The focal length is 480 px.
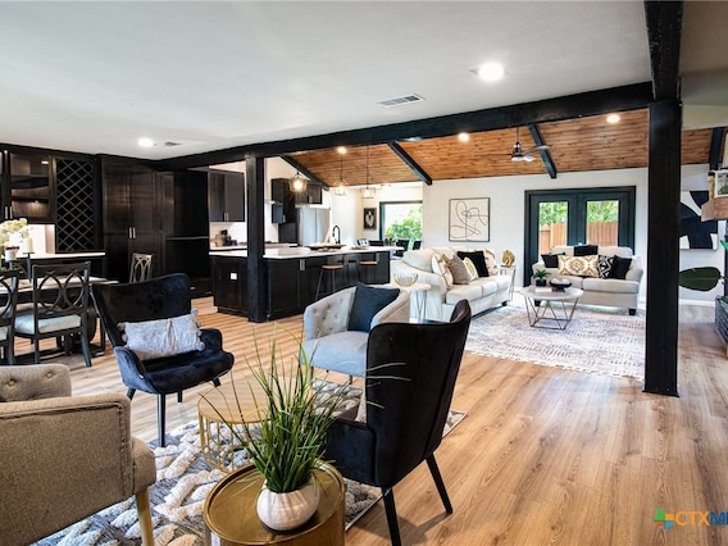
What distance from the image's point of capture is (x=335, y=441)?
6.28ft

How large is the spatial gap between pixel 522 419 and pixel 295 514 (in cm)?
241

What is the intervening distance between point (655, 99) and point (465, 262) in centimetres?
391

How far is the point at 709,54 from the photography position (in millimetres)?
3379

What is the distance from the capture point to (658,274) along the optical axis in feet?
12.5

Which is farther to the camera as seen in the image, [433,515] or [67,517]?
[433,515]

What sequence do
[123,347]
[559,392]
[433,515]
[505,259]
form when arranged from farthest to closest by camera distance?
[505,259] → [559,392] → [123,347] → [433,515]

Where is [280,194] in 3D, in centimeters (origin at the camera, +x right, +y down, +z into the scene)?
(-184, -173, 1041)

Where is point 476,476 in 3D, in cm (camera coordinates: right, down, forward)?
(60, 109, 258)

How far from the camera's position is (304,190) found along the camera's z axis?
419 inches

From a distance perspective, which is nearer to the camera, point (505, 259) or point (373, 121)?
point (373, 121)

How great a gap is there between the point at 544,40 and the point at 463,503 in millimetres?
2707

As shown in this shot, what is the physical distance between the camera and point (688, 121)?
12.7 feet

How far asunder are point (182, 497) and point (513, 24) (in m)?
3.07

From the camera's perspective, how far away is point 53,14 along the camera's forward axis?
2493 millimetres

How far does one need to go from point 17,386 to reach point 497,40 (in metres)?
3.17

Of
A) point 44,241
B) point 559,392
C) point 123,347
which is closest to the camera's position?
point 123,347

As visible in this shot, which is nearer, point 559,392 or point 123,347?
point 123,347

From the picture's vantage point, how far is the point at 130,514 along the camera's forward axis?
7.02 feet

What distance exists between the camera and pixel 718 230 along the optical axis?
8064 mm

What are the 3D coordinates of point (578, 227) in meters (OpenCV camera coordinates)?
(4.15, -0.88, 9.35)

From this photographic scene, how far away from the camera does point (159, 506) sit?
86.8 inches

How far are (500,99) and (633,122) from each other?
4.04 meters
